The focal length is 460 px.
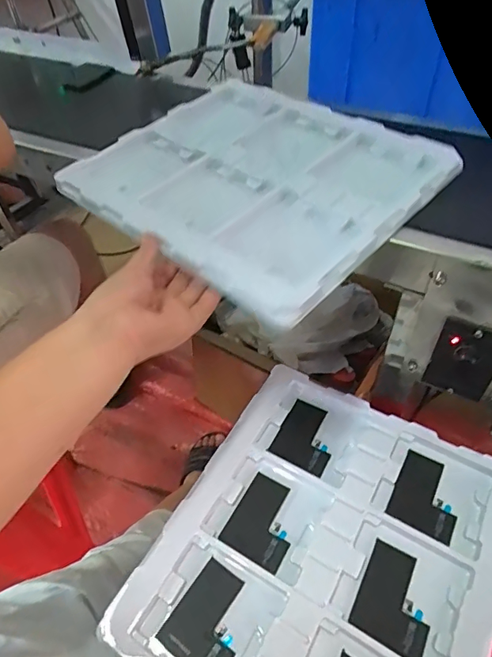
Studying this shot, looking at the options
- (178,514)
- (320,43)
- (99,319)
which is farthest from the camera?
(320,43)

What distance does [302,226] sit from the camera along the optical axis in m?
0.397

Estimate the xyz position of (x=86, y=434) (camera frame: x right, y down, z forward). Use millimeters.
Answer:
(-391, 261, 1120)

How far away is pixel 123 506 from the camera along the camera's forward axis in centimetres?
102.7

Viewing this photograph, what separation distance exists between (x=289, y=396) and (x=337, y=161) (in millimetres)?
257

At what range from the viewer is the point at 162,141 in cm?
50.6

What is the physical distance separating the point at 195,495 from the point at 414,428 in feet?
0.782

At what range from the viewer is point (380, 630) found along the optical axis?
14.78 inches

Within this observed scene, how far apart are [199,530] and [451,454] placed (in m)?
0.265

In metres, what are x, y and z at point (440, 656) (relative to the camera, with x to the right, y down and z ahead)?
(0.153, 0.258, 0.360)

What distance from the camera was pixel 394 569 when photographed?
1.336 feet

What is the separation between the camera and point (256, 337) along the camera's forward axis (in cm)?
91.9

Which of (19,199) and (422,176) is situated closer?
(422,176)

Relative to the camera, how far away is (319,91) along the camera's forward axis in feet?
2.467

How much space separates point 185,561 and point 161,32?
661 millimetres

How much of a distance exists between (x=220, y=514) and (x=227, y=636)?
3.85 inches

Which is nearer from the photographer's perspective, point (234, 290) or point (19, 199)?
point (234, 290)

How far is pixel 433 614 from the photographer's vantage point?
38.3 cm

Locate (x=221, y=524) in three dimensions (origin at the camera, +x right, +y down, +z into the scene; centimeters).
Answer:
(-2.3, 18.7, 43.6)

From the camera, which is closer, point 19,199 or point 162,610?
point 162,610

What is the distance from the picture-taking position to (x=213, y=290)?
1.243ft

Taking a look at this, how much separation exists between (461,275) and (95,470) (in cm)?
91.1

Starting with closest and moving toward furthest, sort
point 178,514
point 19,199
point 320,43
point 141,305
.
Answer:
point 141,305 → point 178,514 → point 320,43 → point 19,199
